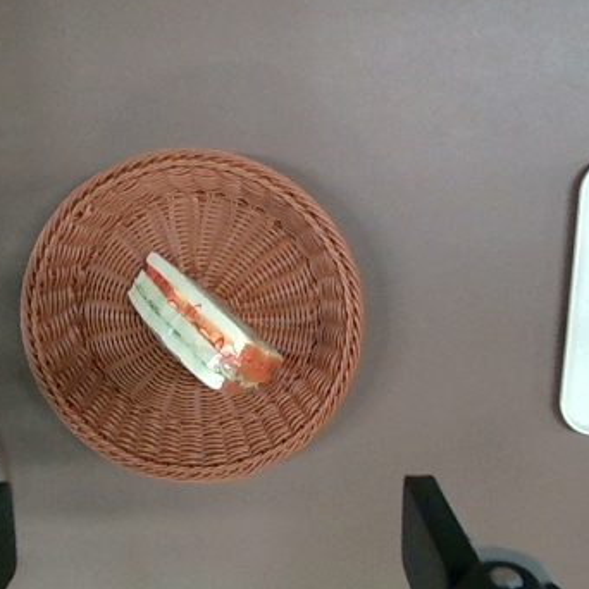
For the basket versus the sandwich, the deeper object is the basket.
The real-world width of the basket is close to 0.294 meters.
